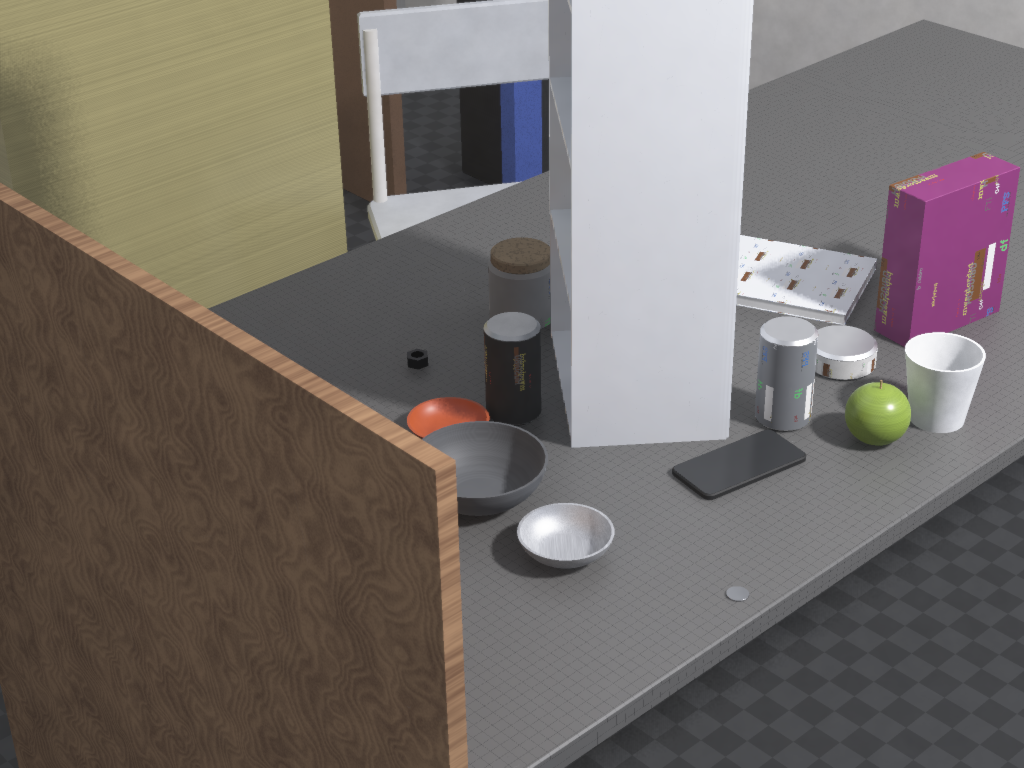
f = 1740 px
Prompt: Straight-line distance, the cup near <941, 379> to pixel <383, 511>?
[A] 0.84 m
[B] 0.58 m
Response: [A] 0.84 m

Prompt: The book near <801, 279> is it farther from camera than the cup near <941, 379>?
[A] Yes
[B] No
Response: [A] Yes

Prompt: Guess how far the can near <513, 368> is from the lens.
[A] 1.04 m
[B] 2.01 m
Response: [B] 2.01 m

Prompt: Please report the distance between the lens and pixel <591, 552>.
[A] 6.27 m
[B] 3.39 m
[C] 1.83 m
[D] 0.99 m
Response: [C] 1.83 m

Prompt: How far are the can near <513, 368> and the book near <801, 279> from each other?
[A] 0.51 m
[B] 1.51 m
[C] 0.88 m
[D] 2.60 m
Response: [A] 0.51 m

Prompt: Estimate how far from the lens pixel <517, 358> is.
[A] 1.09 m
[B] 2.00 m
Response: [B] 2.00 m

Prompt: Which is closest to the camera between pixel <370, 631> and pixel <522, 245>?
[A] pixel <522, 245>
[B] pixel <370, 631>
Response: [B] pixel <370, 631>

